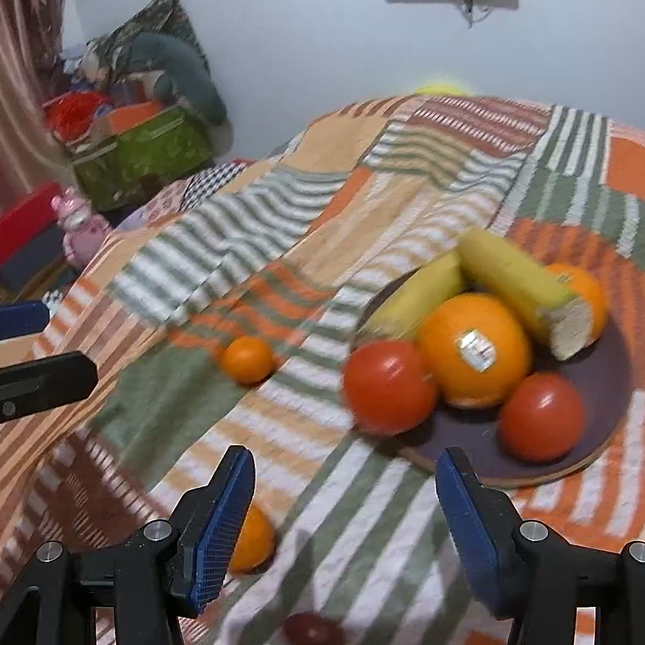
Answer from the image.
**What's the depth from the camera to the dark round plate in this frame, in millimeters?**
216

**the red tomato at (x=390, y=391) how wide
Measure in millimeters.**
43

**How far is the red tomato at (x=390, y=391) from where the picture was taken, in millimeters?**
182

